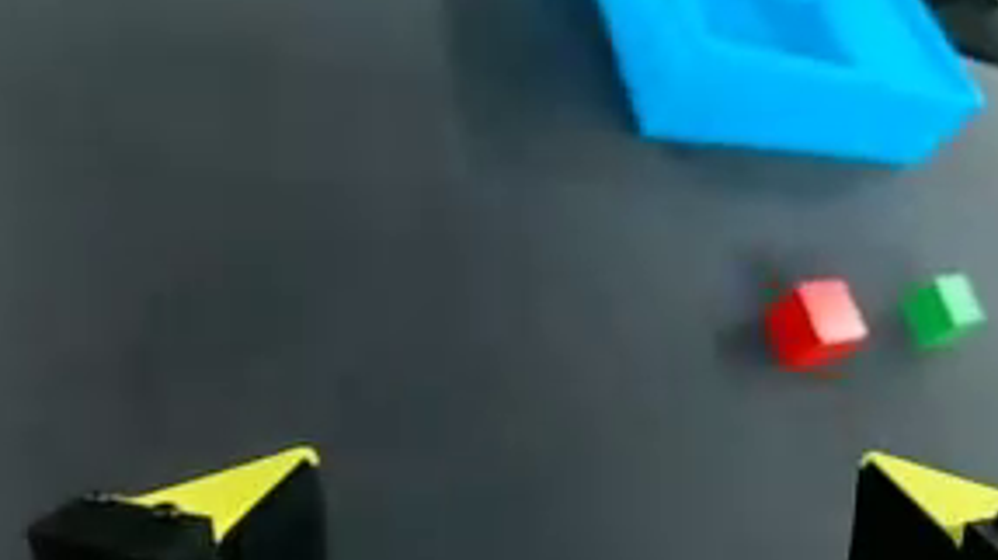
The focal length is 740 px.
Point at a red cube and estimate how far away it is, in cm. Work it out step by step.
Pixel: (815, 325)
Endpoints: (774, 343), (855, 302)
Apparent span = sqrt((855 - 774)^2 + (343 - 302)^2) = 91 px
Real span: about 4.2 cm
Depth = focal length * real span / apparent span = 740 * 4.2 / 91 = 34.2 cm
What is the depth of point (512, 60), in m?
0.370
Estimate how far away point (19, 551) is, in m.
0.150
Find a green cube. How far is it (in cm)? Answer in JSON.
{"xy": [940, 307], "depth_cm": 36.1}
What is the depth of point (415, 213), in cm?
28.7
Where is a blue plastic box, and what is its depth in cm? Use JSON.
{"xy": [770, 29], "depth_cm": 49.2}
